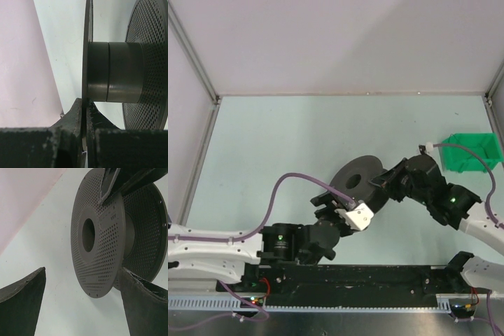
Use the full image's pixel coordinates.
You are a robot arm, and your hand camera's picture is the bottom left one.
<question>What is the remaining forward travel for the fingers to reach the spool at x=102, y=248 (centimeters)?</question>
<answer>4.8</answer>
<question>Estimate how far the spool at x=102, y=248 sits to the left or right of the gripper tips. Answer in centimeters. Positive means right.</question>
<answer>2.6</answer>
